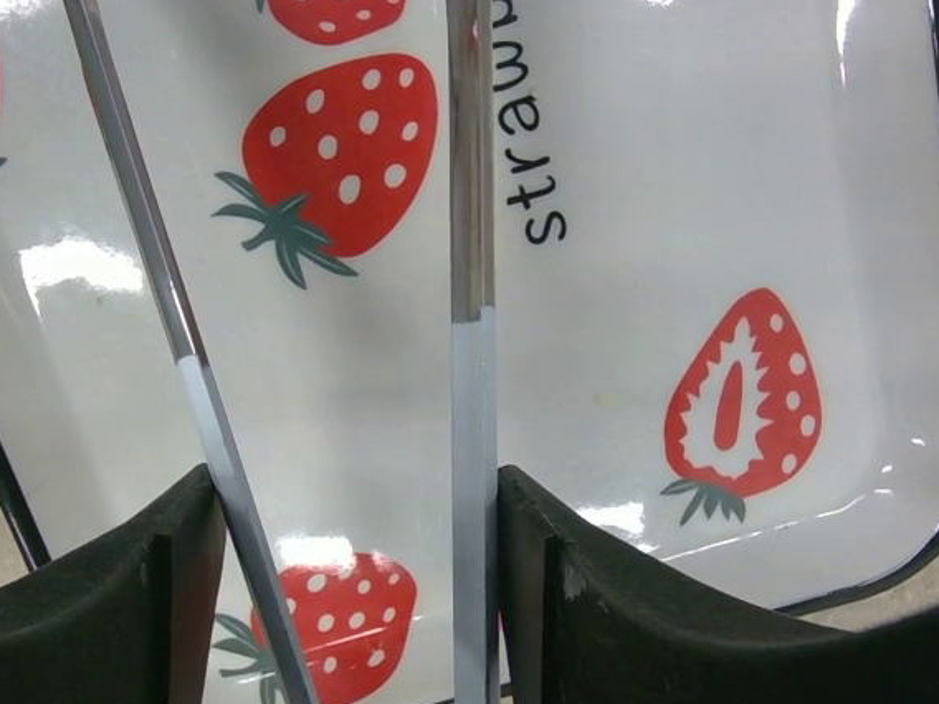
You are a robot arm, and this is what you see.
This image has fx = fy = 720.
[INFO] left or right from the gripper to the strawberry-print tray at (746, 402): Right.
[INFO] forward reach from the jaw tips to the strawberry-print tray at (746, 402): 47 millimeters.
